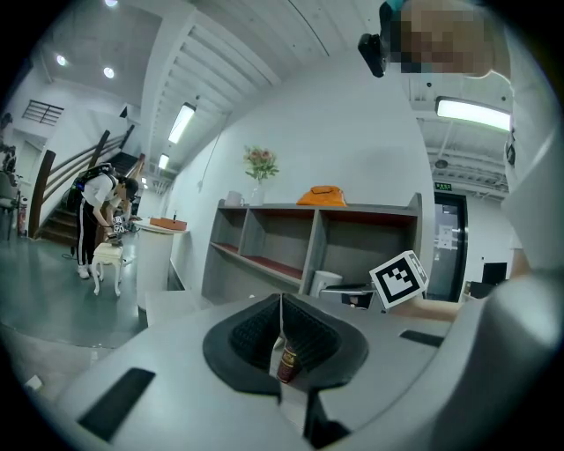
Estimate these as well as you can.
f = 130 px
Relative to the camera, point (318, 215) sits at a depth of 0.366m.
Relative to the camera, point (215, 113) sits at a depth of 1.671m.
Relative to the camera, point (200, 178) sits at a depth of 1.640m.
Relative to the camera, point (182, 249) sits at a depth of 1.551m.
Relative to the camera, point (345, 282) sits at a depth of 0.396m.
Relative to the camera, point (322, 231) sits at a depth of 0.408m.
